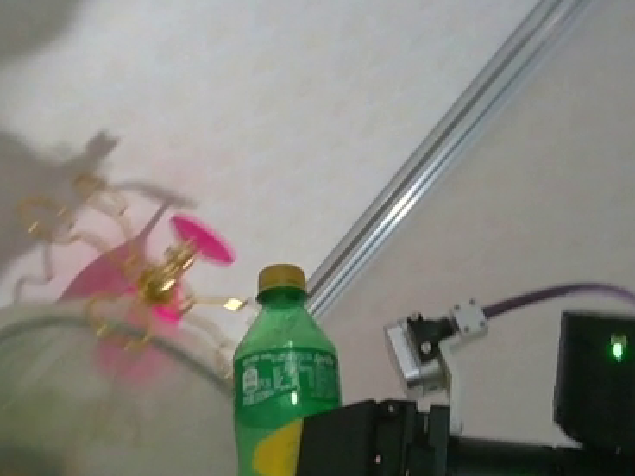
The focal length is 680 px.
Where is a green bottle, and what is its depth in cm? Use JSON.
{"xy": [287, 363], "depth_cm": 37.5}
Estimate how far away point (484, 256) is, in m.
0.84
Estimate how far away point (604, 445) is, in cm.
32.4
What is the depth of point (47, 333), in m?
0.44
